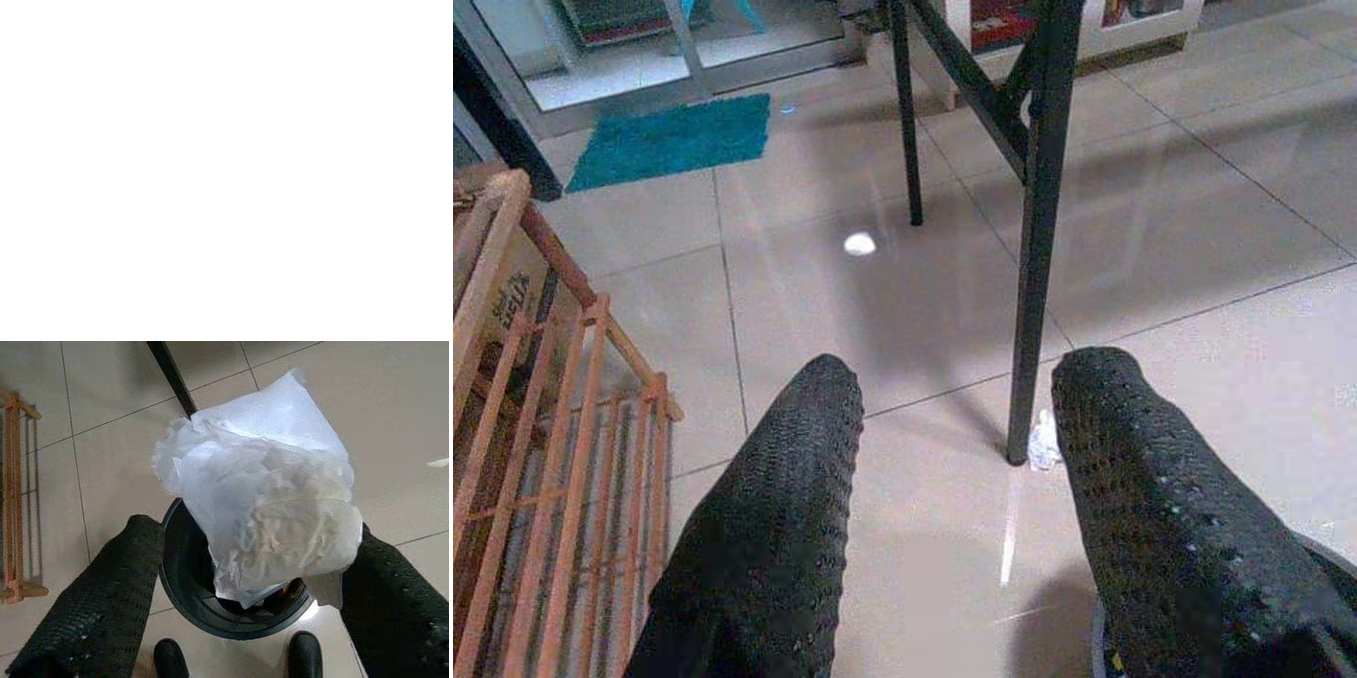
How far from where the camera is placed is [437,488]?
591mm

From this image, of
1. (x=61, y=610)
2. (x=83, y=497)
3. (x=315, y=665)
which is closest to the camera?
(x=61, y=610)

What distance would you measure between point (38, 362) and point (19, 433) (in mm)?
252

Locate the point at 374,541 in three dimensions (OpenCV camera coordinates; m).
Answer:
(0.041, 0.010, 0.075)

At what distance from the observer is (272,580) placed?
0.073m

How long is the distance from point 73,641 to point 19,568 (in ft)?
2.690

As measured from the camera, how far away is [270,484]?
0.071 meters

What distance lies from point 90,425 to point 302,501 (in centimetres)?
87.9

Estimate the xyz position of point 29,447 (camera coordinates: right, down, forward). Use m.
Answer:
(-0.577, -0.174, 0.840)

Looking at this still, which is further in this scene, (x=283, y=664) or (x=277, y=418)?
(x=283, y=664)

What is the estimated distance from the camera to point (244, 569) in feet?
0.232

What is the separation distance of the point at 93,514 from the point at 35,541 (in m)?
0.180

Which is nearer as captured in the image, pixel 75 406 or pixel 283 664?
pixel 283 664

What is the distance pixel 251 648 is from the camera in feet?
1.951

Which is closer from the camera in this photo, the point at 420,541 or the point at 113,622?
the point at 113,622

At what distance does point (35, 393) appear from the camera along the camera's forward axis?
87.4cm

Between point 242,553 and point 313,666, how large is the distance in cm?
60.6

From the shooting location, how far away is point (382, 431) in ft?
2.107

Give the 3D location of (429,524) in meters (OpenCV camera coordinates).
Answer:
(0.428, 0.042, 0.578)

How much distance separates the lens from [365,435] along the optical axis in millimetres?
649

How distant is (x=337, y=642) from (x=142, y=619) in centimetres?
61.1

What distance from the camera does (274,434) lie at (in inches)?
4.13

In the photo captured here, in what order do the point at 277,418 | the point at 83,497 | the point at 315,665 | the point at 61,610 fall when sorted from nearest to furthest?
the point at 61,610 → the point at 277,418 → the point at 315,665 → the point at 83,497
